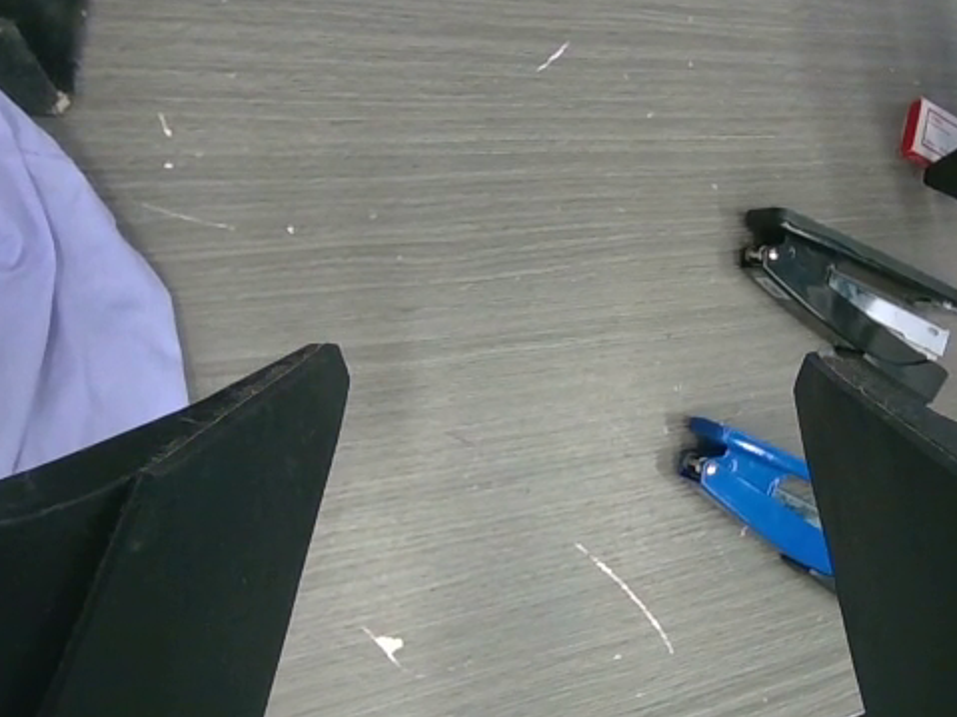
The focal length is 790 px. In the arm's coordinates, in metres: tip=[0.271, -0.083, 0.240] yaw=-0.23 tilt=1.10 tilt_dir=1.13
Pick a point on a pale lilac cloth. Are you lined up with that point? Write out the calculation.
Pale lilac cloth: at (62, 360)
Where the gripper would land if lowered straight down: (378, 392)
Error right in the image: about -0.121 m
Error up in the image: about 0.008 m
Image right, in the arm's axes = (cos(yaw), sin(yaw)) = (cos(-0.23), sin(-0.23)) = (0.974, -0.228)
Image up, in the arm's axes = (-sin(yaw), cos(yaw)) = (0.228, 0.974)
Move = error right * image right + error up * image up = -0.121 * (0.974, -0.228) + 0.008 * (0.228, 0.974) = (-0.116, 0.035) m
Goal = tip + move = (0.271, -0.083) + (-0.116, 0.035) = (0.155, -0.048) m
Distance to move = sqrt((-0.116)^2 + 0.035^2) = 0.121 m
Lined up (within 0.02 m)? 0.121 >= 0.02, so no
